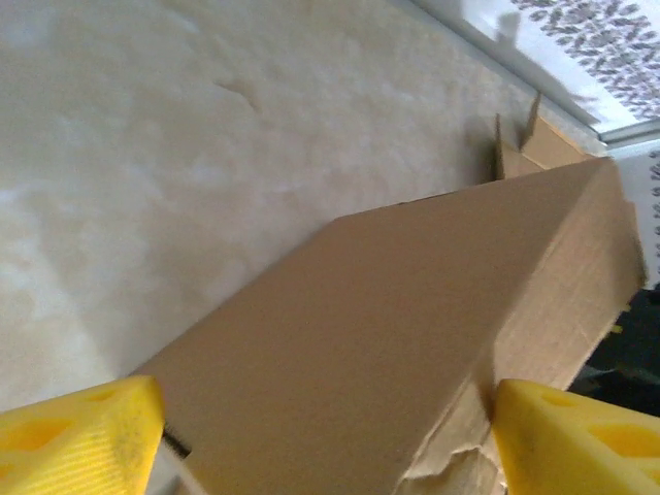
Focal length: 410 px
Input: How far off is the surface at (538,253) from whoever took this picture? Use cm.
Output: 10.8 cm
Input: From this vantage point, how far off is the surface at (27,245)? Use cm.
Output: 16.1 cm
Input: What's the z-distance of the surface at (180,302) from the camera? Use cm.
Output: 19.7 cm
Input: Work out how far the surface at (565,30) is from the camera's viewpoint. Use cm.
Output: 40.5 cm
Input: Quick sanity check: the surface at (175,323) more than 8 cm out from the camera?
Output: Yes
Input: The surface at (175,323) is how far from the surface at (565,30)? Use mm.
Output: 458 mm
